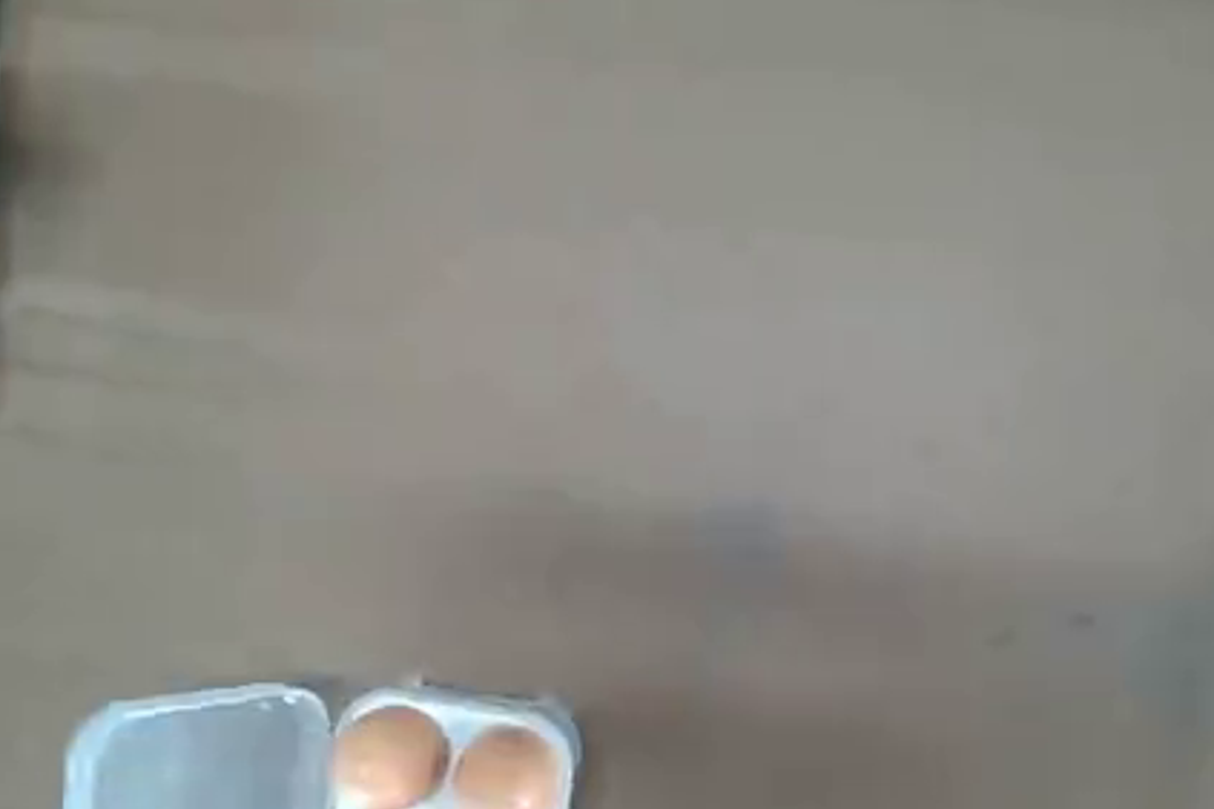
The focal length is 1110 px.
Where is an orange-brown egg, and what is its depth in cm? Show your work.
Position in the image: (509, 778)
Edge pixels: (454, 778), (561, 778)
Span in pixels = 561 - 454 = 107 px
Actual span ≈ 4.4 cm
Distance from the camera = focal length · actual span / span in pixels = 1110 · 4.4 / 107 = 45.6 cm
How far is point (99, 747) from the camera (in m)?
0.39
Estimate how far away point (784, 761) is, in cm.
48.4
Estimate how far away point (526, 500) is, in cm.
48.4
